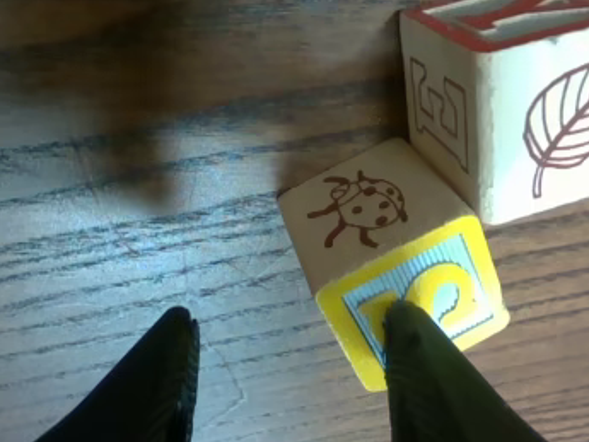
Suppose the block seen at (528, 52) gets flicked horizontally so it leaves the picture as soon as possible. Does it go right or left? right
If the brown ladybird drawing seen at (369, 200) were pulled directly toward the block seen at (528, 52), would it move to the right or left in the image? right
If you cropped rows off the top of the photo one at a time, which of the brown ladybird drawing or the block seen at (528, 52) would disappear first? the block
